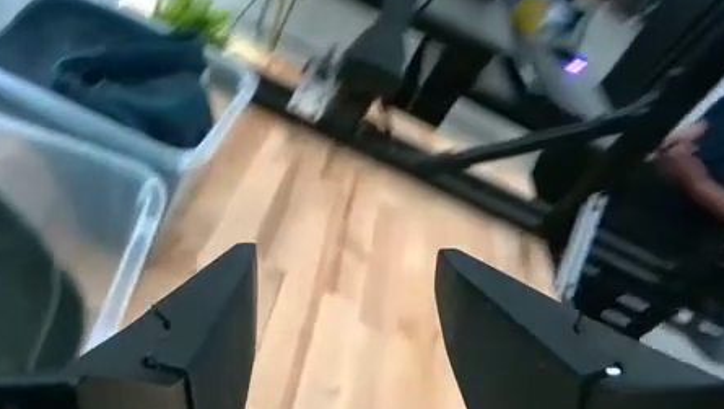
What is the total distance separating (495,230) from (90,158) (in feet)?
1.984

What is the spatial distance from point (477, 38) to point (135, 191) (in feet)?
2.460

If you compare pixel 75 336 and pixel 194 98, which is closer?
pixel 75 336

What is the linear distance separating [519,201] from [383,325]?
1.135 ft

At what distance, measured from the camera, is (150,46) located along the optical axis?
477 millimetres

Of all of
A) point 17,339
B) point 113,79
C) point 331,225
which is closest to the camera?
point 17,339

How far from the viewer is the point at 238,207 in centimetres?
62.3

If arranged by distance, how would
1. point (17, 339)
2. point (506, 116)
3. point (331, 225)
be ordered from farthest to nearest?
point (506, 116) > point (331, 225) > point (17, 339)

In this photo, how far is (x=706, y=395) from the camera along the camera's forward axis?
4.9 centimetres

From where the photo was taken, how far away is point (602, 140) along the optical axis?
0.709 meters

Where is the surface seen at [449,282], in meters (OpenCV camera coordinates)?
(0.016, 0.014, 0.100)

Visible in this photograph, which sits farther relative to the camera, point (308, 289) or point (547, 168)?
point (547, 168)

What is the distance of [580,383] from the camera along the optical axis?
6.5cm

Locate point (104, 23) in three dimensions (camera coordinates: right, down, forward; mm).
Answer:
(-249, -175, 478)

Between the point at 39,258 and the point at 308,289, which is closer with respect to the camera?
the point at 39,258

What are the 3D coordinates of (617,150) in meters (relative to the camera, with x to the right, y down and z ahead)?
(0.319, -0.069, 0.697)

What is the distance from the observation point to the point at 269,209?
64.8 centimetres

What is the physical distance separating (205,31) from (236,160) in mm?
174

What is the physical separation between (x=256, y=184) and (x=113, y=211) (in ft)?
0.798

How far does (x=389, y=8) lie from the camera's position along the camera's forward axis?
2.349 ft

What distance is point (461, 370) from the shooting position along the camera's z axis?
9.7 cm

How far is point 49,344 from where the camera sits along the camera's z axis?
337 millimetres

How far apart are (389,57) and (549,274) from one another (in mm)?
386
